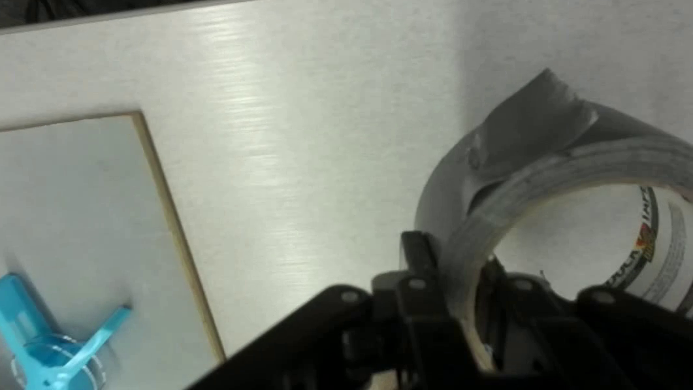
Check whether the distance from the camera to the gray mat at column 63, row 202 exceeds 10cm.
yes
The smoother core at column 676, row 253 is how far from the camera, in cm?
Approximately 16.1cm.
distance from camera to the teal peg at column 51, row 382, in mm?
About 302mm.
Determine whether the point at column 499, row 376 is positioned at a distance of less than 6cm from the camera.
no
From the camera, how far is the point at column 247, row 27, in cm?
22.8cm from the camera.
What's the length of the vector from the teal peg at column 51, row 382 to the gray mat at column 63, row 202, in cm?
About 11.9cm.
